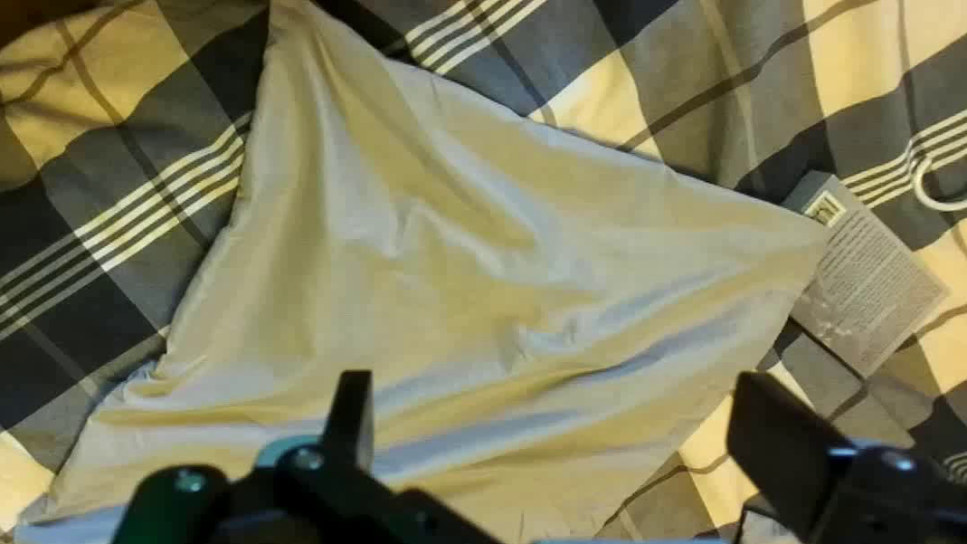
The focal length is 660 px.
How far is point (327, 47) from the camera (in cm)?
47.7
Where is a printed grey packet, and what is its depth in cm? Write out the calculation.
Position in the image: (870, 280)
Opposite edges: (793, 321), (887, 227)
Size in pixels = sqrt((887 - 793)^2 + (321 - 227)^2) = 133 px
Real size ≈ 11.2 cm
Depth = focal length * real size / size in pixels = 660 * 11.2 / 133 = 55.6 cm
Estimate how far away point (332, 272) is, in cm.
52.9
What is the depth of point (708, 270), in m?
0.57
